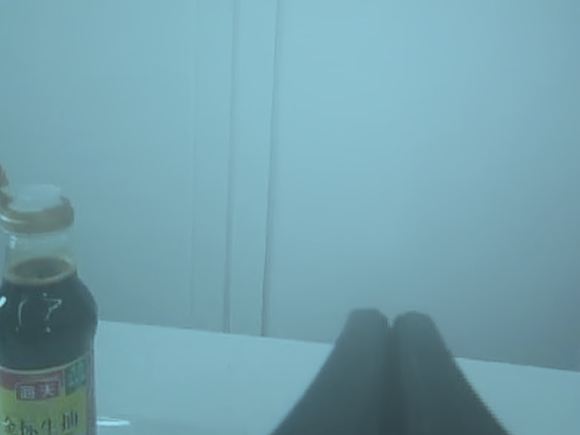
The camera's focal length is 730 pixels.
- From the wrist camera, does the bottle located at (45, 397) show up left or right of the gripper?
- left
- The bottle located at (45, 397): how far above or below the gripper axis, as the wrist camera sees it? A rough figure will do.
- 22 centimetres down
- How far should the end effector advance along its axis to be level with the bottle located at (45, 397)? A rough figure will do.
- ~29 centimetres
